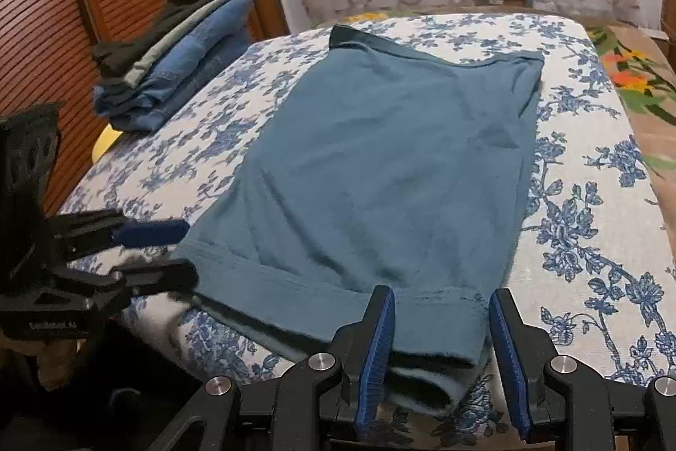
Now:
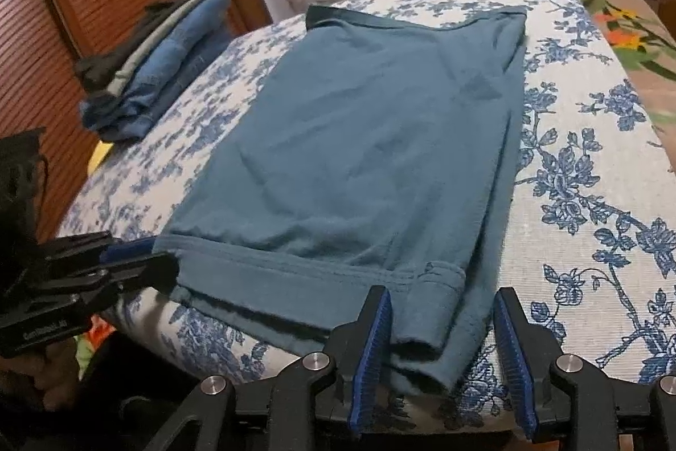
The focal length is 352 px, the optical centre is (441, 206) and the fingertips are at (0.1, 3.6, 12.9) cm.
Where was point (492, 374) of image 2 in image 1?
[489, 400]
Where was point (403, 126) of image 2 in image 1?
[419, 164]
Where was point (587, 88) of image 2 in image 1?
[594, 142]
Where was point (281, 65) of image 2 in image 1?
[302, 83]
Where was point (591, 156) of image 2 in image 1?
[592, 209]
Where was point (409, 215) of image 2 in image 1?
[421, 254]
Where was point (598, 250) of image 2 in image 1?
[590, 298]
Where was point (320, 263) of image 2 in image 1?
[337, 288]
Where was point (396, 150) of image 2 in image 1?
[411, 188]
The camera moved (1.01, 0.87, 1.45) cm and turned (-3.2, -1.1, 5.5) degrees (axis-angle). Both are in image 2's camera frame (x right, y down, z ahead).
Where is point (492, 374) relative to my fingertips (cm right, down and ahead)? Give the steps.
Match in image 1: (489, 400)
Lens distortion: too large to triangulate
Depth ~ 11.1 cm
Right of the camera ~ 1.8 cm
Down from the camera ~ 5.8 cm
From the fingertips = (right, down, depth) - fingertips = (1.8, 5.8, 11.1) - (0.1, 3.6, 12.9) = (1.7, 2.2, -1.8) cm
Between the fingers? maybe
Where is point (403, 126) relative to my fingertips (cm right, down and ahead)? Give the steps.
Match in image 1: (419, 164)
Lens distortion: small
Without the rotation = (419, 164) rotated by (3.2, 1.1, -5.5) degrees = (421, 146)
Disparity in y = 146 - 126 = 20 px
Pixels from centre = 146 - 206 = -60 px
Depth = (focal length * move down - pixels from centre * move ahead) / disparity = (352 * 0.87 - (-60) * 1.45) / 20 = (306.24 - (-87)) / 20 = 393.24 / 20 = 19.7 cm
Right of the camera = (x - centre x) * depth / focal length = (403 - 441) * 19.7 / 352 = -2.1 cm
Down from the camera = (y - centre y) * depth / focal length = (126 - 206) * 19.7 / 352 = -4.5 cm
From the fingertips = (right, down, depth) - fingertips = (-2.1, -4.5, 19.7) - (0.1, 3.6, 12.9) = (-2.2, -8.1, 6.8) cm
Between the fingers? no
